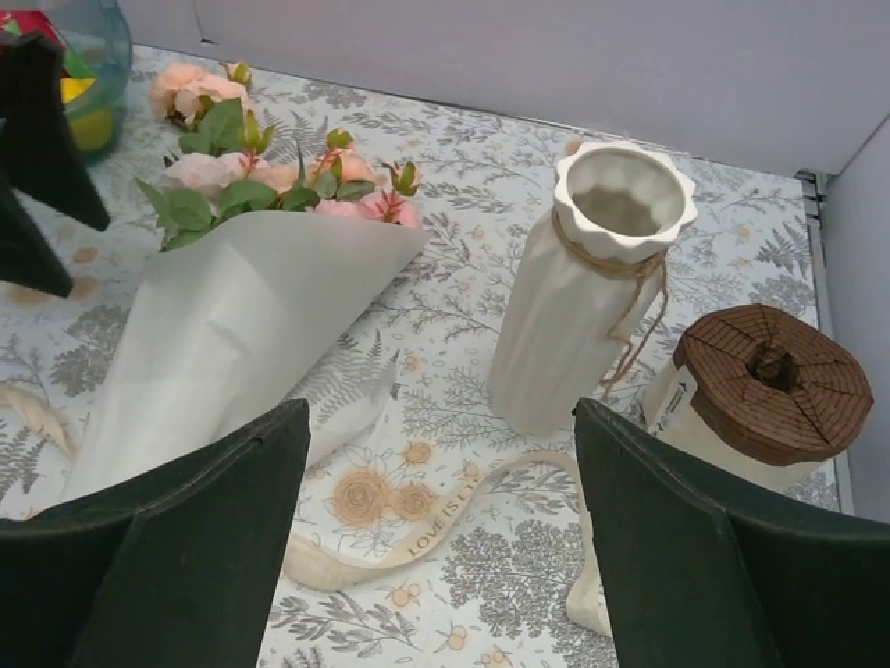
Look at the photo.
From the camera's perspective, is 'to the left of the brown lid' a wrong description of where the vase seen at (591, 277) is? no
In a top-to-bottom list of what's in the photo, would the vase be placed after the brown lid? no
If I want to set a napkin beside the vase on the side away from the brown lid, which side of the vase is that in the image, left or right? left
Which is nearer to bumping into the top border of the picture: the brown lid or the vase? the vase
